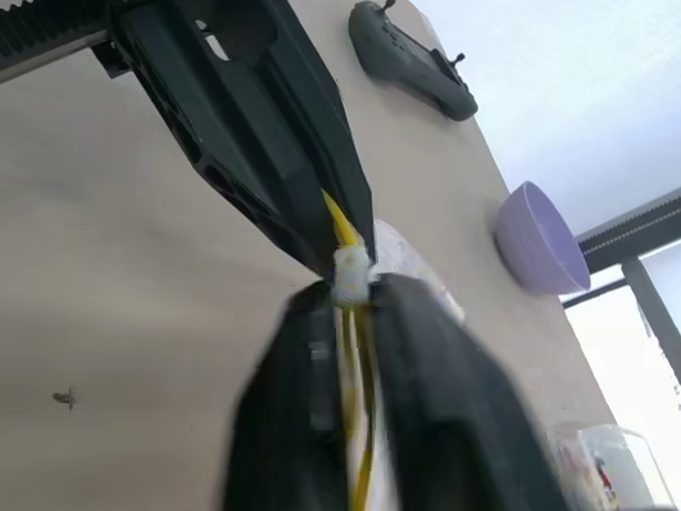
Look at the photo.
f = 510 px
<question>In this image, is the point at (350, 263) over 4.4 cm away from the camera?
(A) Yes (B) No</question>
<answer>A</answer>
